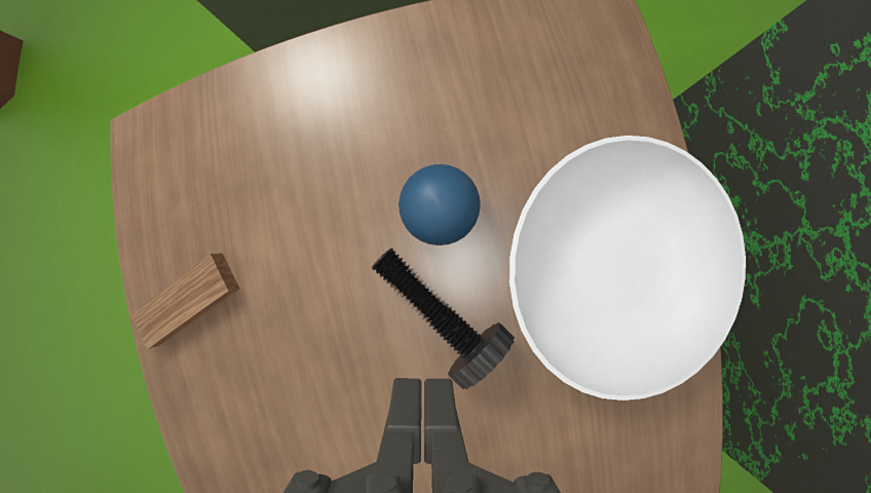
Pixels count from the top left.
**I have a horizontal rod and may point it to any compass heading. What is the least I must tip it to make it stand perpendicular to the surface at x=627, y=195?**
60 degrees

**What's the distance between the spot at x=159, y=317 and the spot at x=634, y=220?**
37.7cm

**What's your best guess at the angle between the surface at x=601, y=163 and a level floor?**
52 degrees

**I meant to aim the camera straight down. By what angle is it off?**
4 degrees

